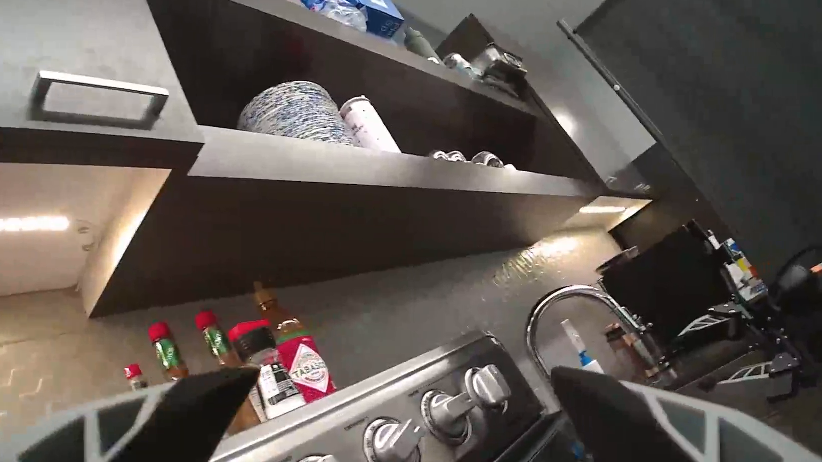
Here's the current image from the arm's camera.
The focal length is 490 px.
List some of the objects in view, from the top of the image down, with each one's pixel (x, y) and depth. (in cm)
1. white cylindrical canister: [369, 131], 90.5 cm
2. silver faucet: [626, 319], 116.4 cm
3. sauce bottle with red cap: [160, 334], 53.1 cm
4. seasoning bottle with black lid: [254, 342], 49.5 cm

